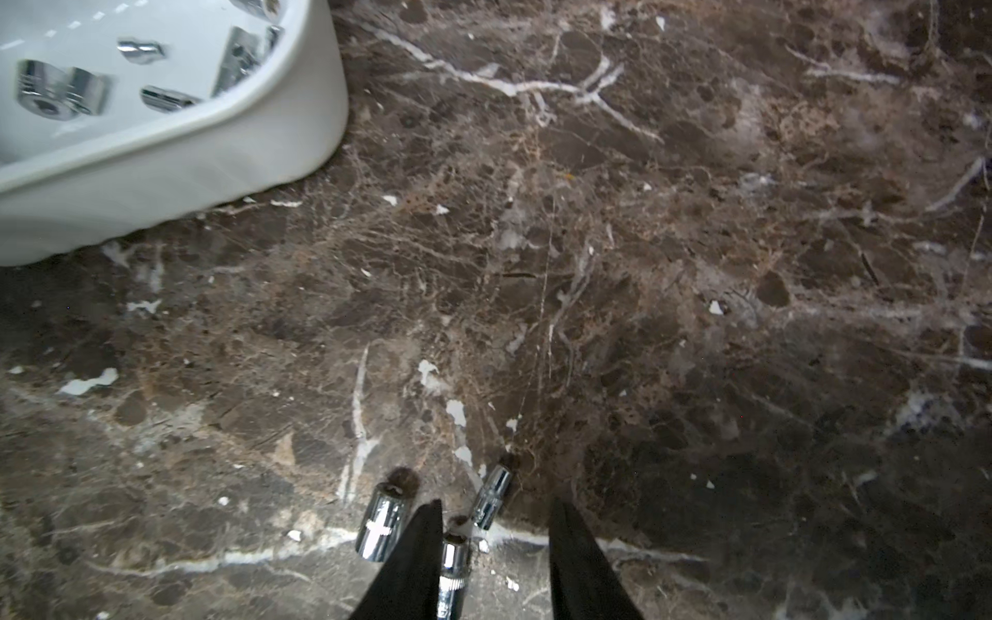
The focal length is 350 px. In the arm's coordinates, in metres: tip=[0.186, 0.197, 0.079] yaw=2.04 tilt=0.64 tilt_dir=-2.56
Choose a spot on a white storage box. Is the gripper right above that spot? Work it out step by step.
White storage box: pixel (215, 156)
Going straight down, the gripper lands at: (506, 457)
Error right in the picture ≈ -0.123 m
Error up in the picture ≈ 0.123 m
Picture right, in the arm's axes = (cos(yaw), sin(yaw)) = (cos(2.04), sin(2.04)) = (-0.452, 0.892)
Picture up, in the arm's axes = (-sin(yaw), cos(yaw)) = (-0.892, -0.452)
Move = error right × picture right + error up × picture up = -0.123 × (-0.452, 0.892) + 0.123 × (-0.892, -0.452) = (-0.054, -0.165) m
Goal = tip + move = (0.186, 0.197) + (-0.054, -0.165) = (0.132, 0.032) m
Length of the move = √((-0.054)² + (-0.165)²) = 0.174 m
Lined up (within 0.02 m)? 0.174 ≥ 0.02, so no
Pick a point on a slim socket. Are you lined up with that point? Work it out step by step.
Slim socket: pixel (492, 497)
Going straight down, the gripper lands at: (506, 457)
Error right in the picture ≈ -0.006 m
Error up in the picture ≈ -0.014 m
Picture right, in the arm's axes = (cos(yaw), sin(yaw)) = (cos(2.04), sin(2.04)) = (-0.452, 0.892)
Picture up, in the arm's axes = (-sin(yaw), cos(yaw)) = (-0.892, -0.452)
Move = error right × picture right + error up × picture up = -0.006 × (-0.452, 0.892) + (-0.014) × (-0.892, -0.452) = (0.015, 0.001) m
Goal = tip + move = (0.186, 0.197) + (0.015, 0.001) = (0.201, 0.198) m
Length of the move = √(0.015² + 0.001²) = 0.015 m
Lined up (within 0.02 m)? 0.015 < 0.02, so yes
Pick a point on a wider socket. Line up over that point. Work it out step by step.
Wider socket: pixel (383, 520)
Going straight down, the gripper lands at: (506, 457)
Error right in the picture ≈ -0.052 m
Error up in the picture ≈ -0.022 m
Picture right, in the arm's axes = (cos(yaw), sin(yaw)) = (cos(2.04), sin(2.04)) = (-0.452, 0.892)
Picture up, in the arm's axes = (-sin(yaw), cos(yaw)) = (-0.892, -0.452)
Move = error right × picture right + error up × picture up = -0.052 × (-0.452, 0.892) + (-0.022) × (-0.892, -0.452) = (0.043, -0.036) m
Goal = tip + move = (0.186, 0.197) + (0.043, -0.036) = (0.229, 0.161) m
Length of the move = √(0.043² + (-0.036)²) = 0.056 m
Already lined up (within 0.02 m)? 0.056 ≥ 0.02, so no
